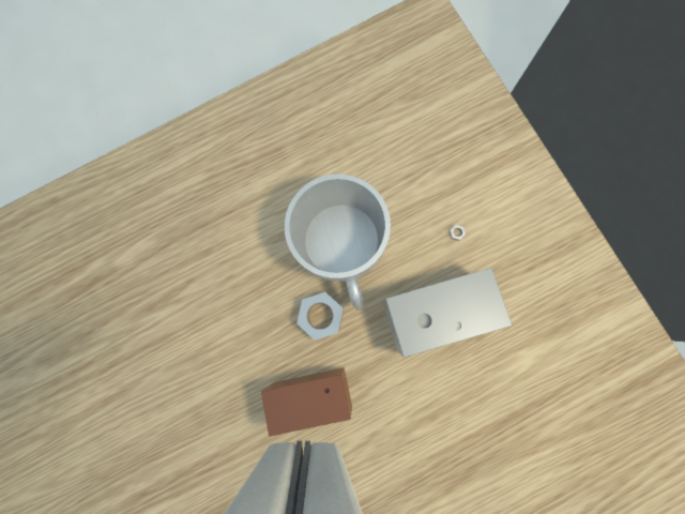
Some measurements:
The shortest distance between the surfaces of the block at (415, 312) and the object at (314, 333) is 37 mm.
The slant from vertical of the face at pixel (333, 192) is 3 deg.
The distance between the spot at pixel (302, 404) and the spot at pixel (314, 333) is 64 mm.
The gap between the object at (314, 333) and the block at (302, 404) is 31 mm.
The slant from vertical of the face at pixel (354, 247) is 90 deg.
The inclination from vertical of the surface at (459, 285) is 90 deg.
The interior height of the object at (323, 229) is 65 mm.
